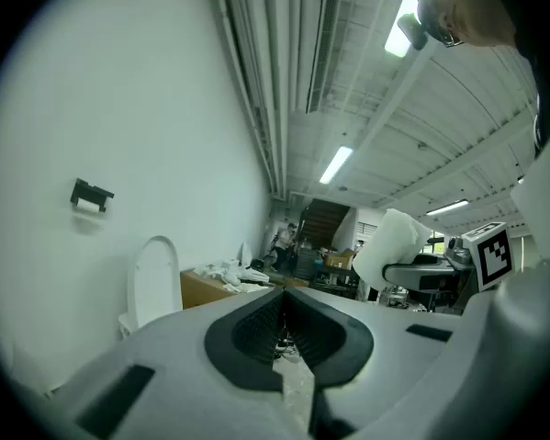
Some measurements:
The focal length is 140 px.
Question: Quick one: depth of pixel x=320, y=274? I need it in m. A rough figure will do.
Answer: about 3.58 meters

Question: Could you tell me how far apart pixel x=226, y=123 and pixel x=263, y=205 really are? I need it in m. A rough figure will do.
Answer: about 2.67 meters

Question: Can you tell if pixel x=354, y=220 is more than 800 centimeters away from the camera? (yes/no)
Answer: no

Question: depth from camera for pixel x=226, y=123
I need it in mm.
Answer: about 1222 millimeters

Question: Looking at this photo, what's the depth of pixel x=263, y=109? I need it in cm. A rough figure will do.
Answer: about 146 centimeters

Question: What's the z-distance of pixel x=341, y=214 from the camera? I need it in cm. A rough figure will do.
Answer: about 437 centimeters

